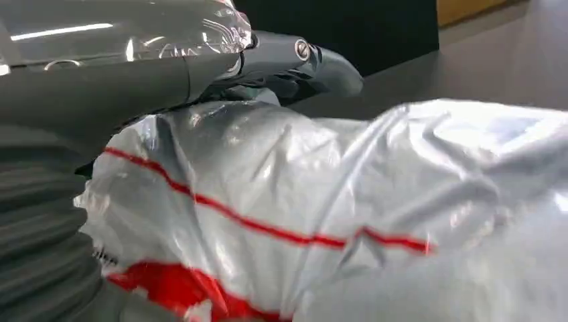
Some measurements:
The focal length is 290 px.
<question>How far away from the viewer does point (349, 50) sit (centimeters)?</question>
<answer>25.0 cm, roughly.</answer>
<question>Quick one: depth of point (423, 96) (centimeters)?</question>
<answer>Approximately 22.2 cm.</answer>
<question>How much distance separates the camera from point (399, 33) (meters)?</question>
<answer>Roughly 0.241 m.</answer>
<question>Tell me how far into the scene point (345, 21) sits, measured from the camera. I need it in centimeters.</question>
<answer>It's 23.3 cm away.</answer>
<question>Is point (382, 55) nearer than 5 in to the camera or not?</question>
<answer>no</answer>
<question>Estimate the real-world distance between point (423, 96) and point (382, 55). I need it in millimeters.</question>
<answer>Just about 59 mm.</answer>
